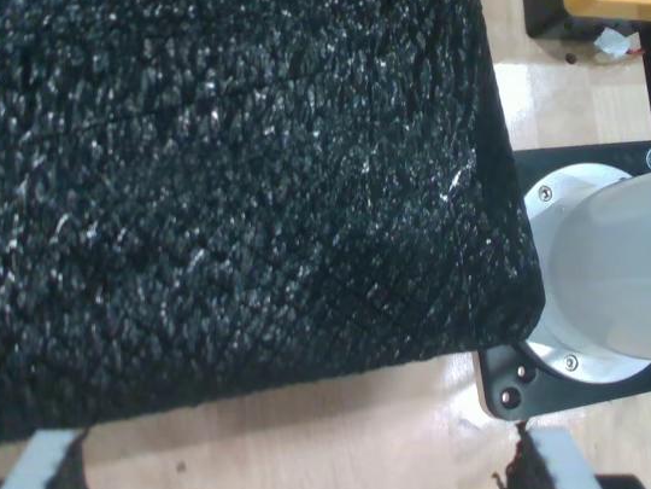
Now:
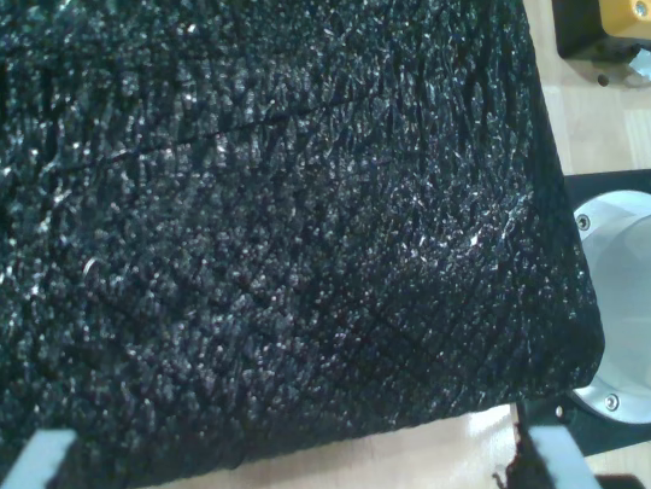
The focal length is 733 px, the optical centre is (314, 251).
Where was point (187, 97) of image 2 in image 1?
[152, 72]
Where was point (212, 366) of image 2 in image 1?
[174, 314]
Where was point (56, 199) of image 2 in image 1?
[33, 164]
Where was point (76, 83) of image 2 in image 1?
[52, 61]
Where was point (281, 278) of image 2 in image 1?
[236, 236]
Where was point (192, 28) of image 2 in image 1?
[158, 10]
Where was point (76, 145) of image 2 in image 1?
[51, 116]
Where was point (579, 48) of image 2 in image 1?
[545, 28]
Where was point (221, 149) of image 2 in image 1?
[183, 119]
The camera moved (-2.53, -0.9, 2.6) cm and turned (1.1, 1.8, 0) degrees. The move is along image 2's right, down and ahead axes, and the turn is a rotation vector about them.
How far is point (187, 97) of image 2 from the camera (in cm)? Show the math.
Same point in image 1: (152, 72)
Lens distortion: small
Corrected for the turn = (152, 72) rotated by (-1.1, -1.8, 0) degrees = (128, 86)
Disparity in x = 128 − 187 = -59 px
Pixels from centre = 128 − 314 = -186 px
Depth = (focal length × move right − pixels from centre × move ahead) ÷ disparity = (733 × (-2.53) − (-186) × 2.6) ÷ (-59) = (-1854.49 − (-483.6)) ÷ (-59) = -1370.89 ÷ (-59) = 23.2 cm
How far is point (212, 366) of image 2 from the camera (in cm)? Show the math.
Same point in image 1: (174, 314)
Lens distortion: small
Corrected for the turn = (174, 314) rotated by (-1.1, -1.8, 0) degrees = (150, 329)
Disparity in x = 150 − 212 = -62 px
Pixels from centre = 150 − 314 = -164 px
Depth = (focal length × move right − pixels from centre × move ahead) ÷ disparity = (733 × (-2.53) − (-164) × 2.6) ÷ (-62) = (-1854.49 − (-426.4)) ÷ (-62) = -1428.09 ÷ (-62) = 23.0 cm
